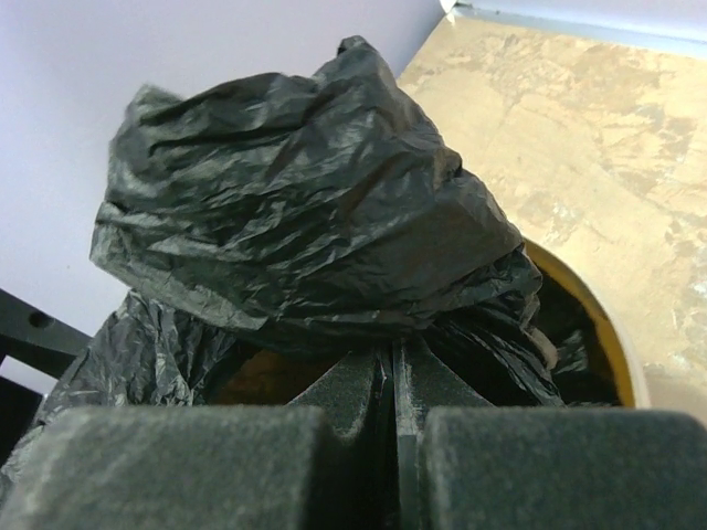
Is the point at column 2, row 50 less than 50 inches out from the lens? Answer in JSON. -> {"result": true}
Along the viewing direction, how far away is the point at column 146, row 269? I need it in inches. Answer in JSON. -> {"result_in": 4.8}
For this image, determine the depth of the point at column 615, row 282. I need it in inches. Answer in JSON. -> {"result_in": 18.1}
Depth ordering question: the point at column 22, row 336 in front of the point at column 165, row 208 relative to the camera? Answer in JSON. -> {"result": false}
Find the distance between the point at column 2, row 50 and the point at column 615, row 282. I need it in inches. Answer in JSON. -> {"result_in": 25.8}
